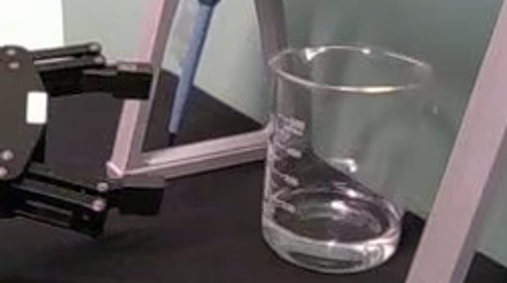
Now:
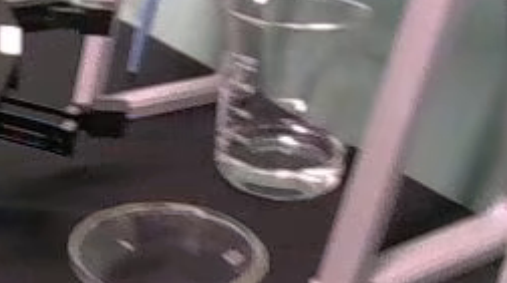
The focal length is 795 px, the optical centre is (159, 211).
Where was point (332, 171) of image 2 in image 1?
[388, 241]
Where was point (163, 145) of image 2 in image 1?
[205, 207]
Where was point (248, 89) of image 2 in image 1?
[295, 153]
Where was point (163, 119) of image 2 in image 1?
[206, 177]
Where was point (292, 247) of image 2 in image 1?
out of view
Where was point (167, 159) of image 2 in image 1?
[209, 223]
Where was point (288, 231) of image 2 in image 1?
out of view
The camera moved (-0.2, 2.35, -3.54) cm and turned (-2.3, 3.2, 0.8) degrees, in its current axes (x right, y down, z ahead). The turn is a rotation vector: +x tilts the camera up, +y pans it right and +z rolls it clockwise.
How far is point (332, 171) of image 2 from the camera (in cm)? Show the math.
Same point in image 1: (388, 241)
Lens distortion: small
Corrected for the turn = (388, 241) rotated by (2.3, -3.2, -0.8) degrees = (341, 206)
Shift in y = 206 - 171 = 35 px
Pixels from centre = 206 - 211 = -5 px
Depth = (focal length * move down - pixels from centre * move ahead) / shift = (795 * 2.35 - (-5) * (-3.54)) / 35 = (1868.25 - 17.7) / 35 = 1850.55 / 35 = 52.9 cm
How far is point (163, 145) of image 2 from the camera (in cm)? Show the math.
Same point in image 1: (205, 207)
Lens distortion: small
Corrected for the turn = (205, 207) rotated by (2.3, -3.2, -0.8) degrees = (160, 175)
Shift in y = 175 - 145 = 30 px
Pixels from centre = 175 - 211 = -36 px
Depth = (focal length * move down - pixels from centre * move ahead) / shift = (795 * 2.35 - (-36) * (-3.54)) / 30 = (1868.25 - 127.44) / 30 = 1740.81 / 30 = 58.0 cm
